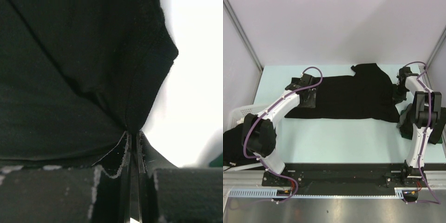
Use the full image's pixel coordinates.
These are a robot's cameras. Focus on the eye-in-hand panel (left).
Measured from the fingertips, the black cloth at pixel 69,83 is 0.063 metres away.
